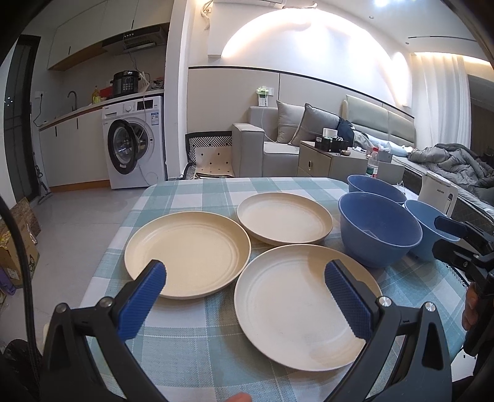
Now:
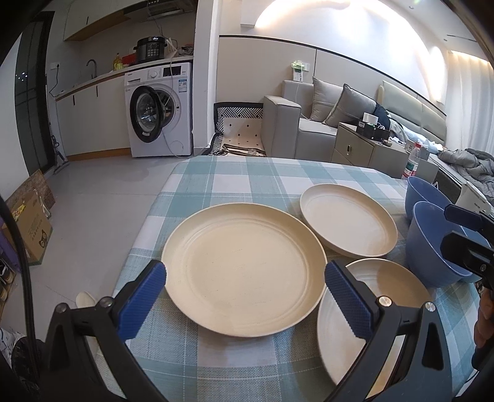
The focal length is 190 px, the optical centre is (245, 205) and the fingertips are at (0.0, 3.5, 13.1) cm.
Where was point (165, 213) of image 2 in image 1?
[133, 225]
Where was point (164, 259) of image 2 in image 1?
[127, 256]
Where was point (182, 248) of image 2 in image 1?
[141, 247]
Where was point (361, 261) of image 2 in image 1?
[286, 247]
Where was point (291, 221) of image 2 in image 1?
[226, 222]
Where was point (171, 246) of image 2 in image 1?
[132, 246]
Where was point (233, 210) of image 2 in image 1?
[182, 217]
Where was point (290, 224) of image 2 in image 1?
[226, 224]
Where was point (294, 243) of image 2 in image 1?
[229, 238]
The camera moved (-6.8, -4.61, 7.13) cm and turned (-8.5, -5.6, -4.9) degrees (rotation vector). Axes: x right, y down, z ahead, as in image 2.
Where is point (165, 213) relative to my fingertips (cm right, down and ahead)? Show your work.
Match in image 1: (133, 225)
Lens distortion: significant, but it mostly cancels in the depth
Corrected for the turn = (133, 225) rotated by (8.5, 5.6, 4.9) degrees = (157, 188)
Disparity in y = 188 - 213 = -25 px
Pixels from centre = 188 - 205 = -17 px
Depth = (focal length · move down - pixels from centre · move ahead) / disparity = (190 · (-4.61) - (-17) · 7.13) / (-25) = (-875.9 - (-121.21)) / (-25) = -754.69 / (-25) = 30.2 cm
Right of the camera ≈ -13.7 cm
Down from the camera ≈ 1.4 cm
From the fingertips = (right, down, depth) - fingertips = (-13.7, 1.4, 30.2) - (0.0, 3.5, 13.1) = (-13.7, -2.1, 17.1) cm
Is that point where the fingertips would close? no
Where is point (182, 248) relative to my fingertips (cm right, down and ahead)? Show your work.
Match in image 1: (141, 247)
Lens distortion: significant, but it mostly cancels in the depth
Corrected for the turn = (141, 247) rotated by (8.5, 5.6, 4.9) degrees = (164, 209)
Disparity in y = 209 - 248 = -39 px
Pixels from centre = 209 - 205 = 4 px
Depth = (focal length · move down - pixels from centre · move ahead) / disparity = (190 · (-4.61) - 4 · 7.13) / (-39) = (-875.9 - 28.52) / (-39) = -904.42 / (-39) = 23.2 cm
Right of the camera ≈ -8.2 cm
Down from the camera ≈ 5.5 cm
From the fingertips = (right, down, depth) - fingertips = (-8.2, 5.5, 23.2) - (0.0, 3.5, 13.1) = (-8.2, 2.0, 10.1) cm
Is that point where the fingertips would close? no
